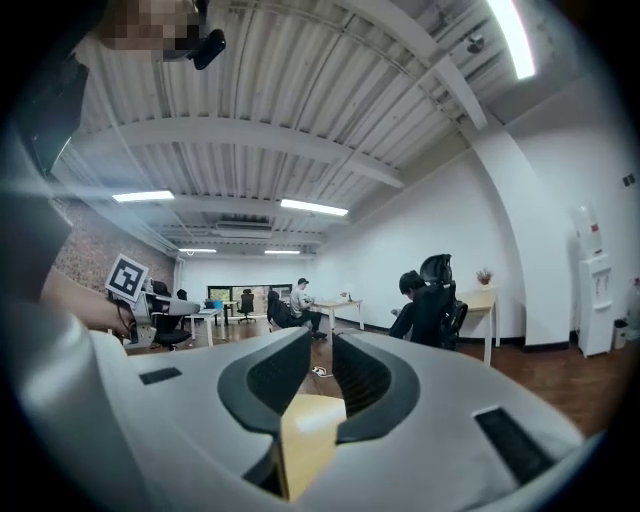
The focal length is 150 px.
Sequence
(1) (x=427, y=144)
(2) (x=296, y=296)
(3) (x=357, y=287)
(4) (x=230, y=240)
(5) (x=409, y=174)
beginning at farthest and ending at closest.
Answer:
(4) (x=230, y=240) → (3) (x=357, y=287) → (2) (x=296, y=296) → (5) (x=409, y=174) → (1) (x=427, y=144)

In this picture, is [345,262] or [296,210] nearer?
[296,210]

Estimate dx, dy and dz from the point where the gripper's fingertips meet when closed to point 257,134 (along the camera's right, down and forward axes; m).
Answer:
(-0.680, -1.357, 1.227)

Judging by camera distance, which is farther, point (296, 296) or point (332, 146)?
point (296, 296)

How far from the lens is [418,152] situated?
1.895 metres

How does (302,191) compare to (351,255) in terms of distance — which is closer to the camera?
(302,191)

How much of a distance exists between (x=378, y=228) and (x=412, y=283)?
222.0 cm

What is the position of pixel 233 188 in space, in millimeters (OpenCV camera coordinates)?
(-1603, -1204, 2448)

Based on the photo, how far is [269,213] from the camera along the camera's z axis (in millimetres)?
2971

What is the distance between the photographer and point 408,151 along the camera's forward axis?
1903 millimetres

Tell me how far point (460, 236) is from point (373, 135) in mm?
1803

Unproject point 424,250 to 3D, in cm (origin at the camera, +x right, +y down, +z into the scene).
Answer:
(165.4, -5.1, 213.6)

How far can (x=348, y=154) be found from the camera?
1830mm

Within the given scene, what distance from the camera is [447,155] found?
1.560 meters

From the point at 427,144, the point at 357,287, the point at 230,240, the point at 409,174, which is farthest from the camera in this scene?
the point at 230,240

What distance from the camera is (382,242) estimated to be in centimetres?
294.5

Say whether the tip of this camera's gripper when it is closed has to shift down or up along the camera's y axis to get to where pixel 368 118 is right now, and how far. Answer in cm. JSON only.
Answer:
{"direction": "up", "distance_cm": 169.6}

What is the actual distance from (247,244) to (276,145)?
391.5cm

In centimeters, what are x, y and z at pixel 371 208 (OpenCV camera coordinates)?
(109.1, -96.9, 307.8)

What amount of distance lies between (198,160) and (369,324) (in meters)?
4.510

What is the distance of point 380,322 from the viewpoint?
9.733 ft

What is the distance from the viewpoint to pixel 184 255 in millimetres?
3946

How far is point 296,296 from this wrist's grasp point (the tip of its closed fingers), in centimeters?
286.6

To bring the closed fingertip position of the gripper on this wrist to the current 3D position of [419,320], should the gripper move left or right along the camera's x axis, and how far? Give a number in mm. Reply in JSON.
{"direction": "right", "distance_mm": 621}

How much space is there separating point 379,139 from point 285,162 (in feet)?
4.604

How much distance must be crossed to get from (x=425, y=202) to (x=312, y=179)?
193.4 cm

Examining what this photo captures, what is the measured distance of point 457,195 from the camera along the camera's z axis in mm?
1593
